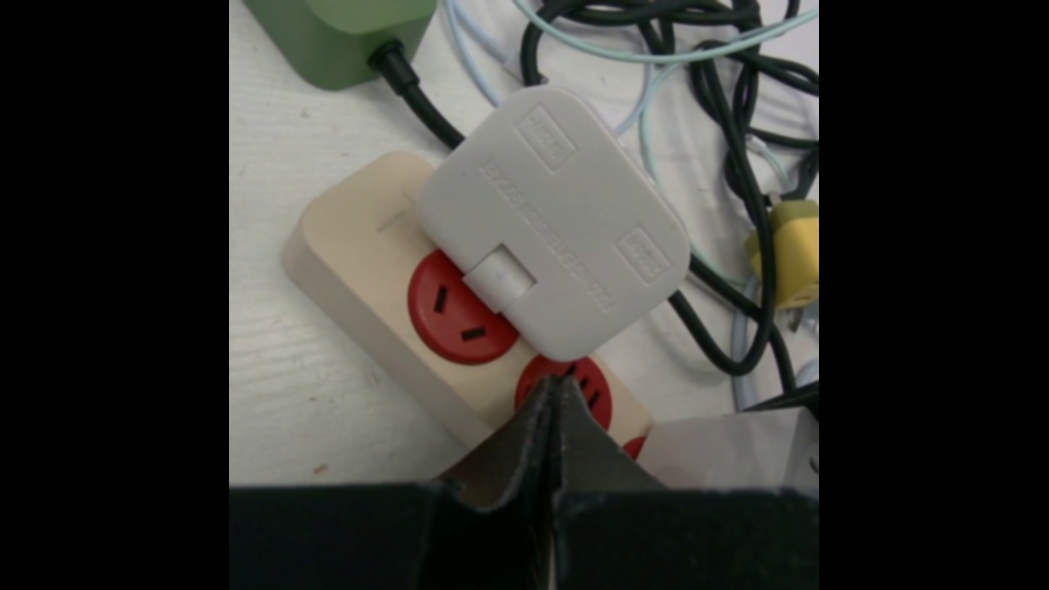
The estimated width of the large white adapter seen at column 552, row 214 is 0.05 m.
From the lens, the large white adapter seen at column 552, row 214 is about 0.12 m away.
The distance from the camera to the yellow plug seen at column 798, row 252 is 0.24 m.
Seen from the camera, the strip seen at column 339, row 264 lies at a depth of 0.13 m.
